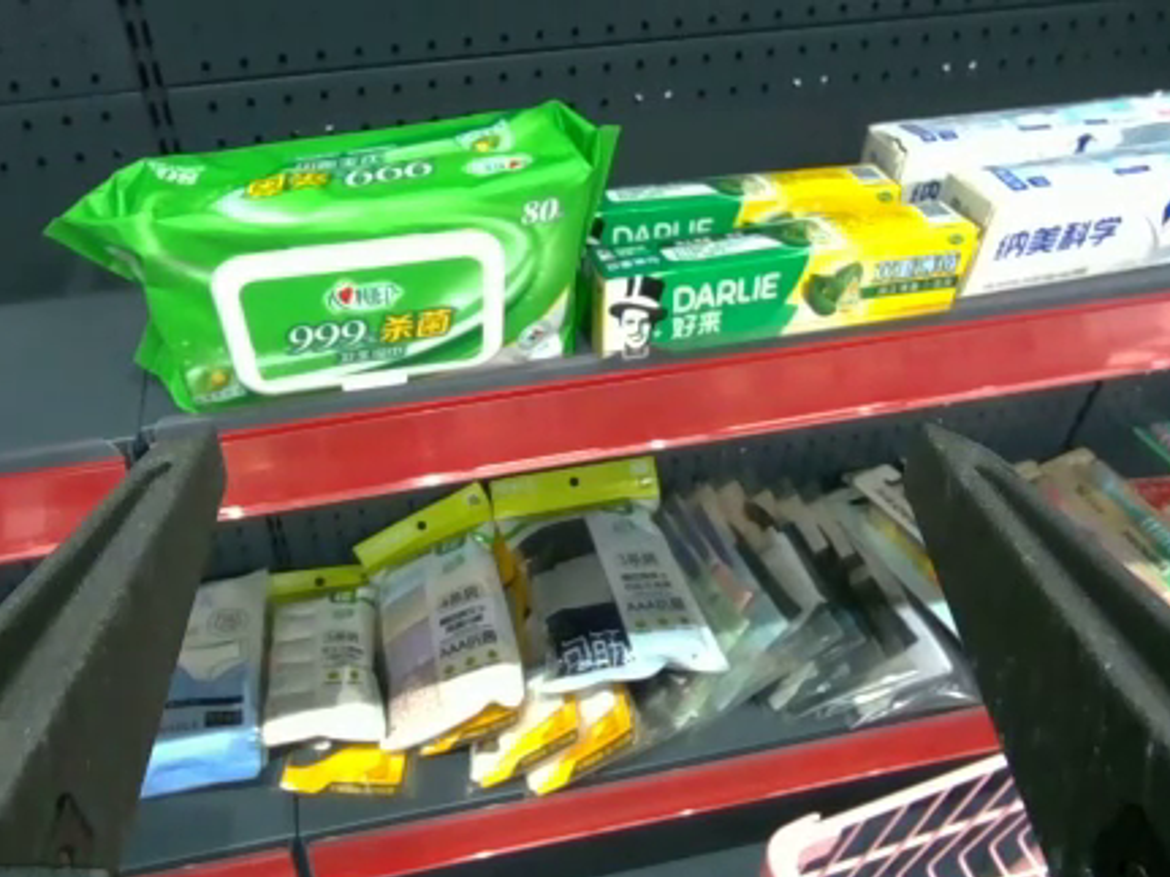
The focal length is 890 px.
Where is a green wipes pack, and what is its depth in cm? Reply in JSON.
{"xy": [351, 259], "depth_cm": 35.3}
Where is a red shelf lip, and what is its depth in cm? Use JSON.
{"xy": [853, 376], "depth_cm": 46.3}
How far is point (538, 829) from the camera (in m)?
0.848
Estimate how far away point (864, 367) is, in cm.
46.0
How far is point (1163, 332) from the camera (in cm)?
49.0
